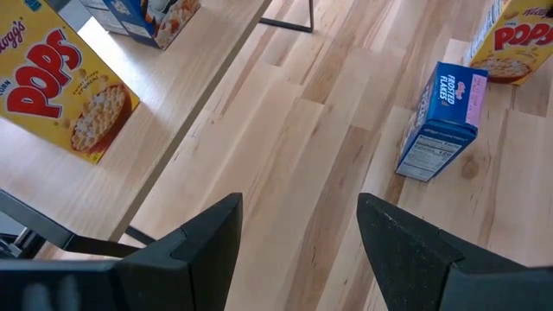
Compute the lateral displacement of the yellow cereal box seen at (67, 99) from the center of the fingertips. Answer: The left-right offset of the yellow cereal box seen at (67, 99) with respect to the end effector is 16.3 cm to the left.
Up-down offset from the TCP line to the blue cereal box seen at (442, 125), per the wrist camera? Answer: On the wrist cam picture, the blue cereal box seen at (442, 125) is away from where the fingers aim, vertically, by 0.1 cm up.
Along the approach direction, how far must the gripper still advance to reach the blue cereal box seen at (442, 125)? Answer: The axial distance from the jaws to the blue cereal box seen at (442, 125) is 13.4 cm.
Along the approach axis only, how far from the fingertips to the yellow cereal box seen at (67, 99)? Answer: The approach-axis offset between the TCP and the yellow cereal box seen at (67, 99) is 10.6 cm.
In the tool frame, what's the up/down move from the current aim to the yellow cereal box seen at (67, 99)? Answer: On the wrist cam picture, the yellow cereal box seen at (67, 99) is away from where the fingers aim, vertically, by 2.6 cm up.
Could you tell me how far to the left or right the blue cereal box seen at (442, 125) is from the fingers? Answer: Measured sideways from the fingers, the position of the blue cereal box seen at (442, 125) is 12.8 cm to the right.
